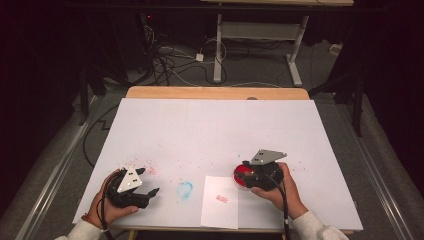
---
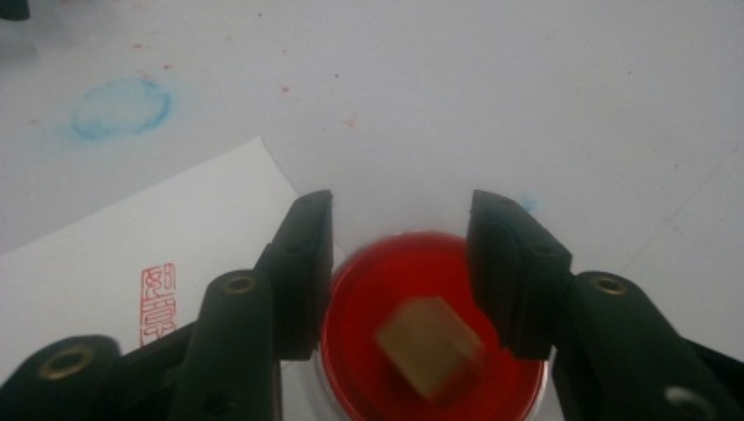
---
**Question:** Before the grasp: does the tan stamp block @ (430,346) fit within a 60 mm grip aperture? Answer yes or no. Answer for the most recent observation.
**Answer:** yes

